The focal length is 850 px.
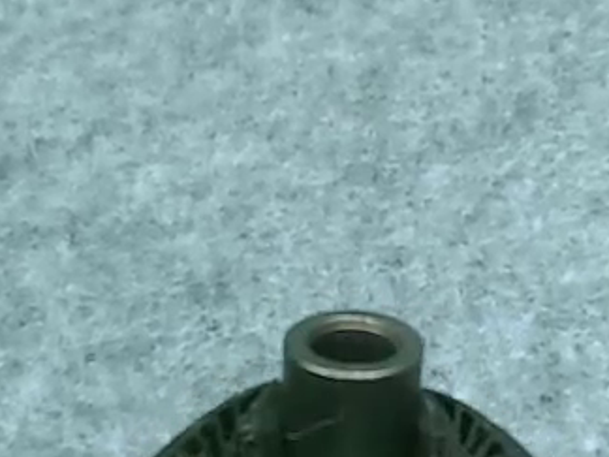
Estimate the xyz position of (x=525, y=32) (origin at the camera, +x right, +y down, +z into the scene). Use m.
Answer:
(0.043, -0.038, 0.161)

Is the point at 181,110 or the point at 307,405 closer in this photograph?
the point at 307,405

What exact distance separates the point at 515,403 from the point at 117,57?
102 mm

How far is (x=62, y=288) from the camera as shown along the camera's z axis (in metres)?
0.17

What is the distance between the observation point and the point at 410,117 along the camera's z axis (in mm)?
164

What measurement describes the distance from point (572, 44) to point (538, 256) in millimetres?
42

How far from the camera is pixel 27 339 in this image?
0.17 meters

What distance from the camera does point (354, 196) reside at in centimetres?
16.5

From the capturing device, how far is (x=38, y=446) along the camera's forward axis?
0.560ft

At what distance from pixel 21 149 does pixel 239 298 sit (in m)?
0.05

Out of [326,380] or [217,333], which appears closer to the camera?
[326,380]

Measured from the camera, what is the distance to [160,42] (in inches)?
6.67

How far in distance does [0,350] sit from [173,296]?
0.04m

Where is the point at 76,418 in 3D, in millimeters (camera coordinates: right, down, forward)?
(-44, 37, 170)

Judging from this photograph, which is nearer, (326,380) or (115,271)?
(326,380)

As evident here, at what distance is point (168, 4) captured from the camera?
0.556 ft

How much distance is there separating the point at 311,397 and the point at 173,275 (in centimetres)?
6.4

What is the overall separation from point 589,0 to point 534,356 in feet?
0.23

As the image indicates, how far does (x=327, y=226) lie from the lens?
0.17 meters

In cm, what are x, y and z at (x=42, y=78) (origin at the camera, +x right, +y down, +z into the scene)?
(-5.0, -2.9, 17.2)

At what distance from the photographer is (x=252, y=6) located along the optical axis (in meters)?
0.17
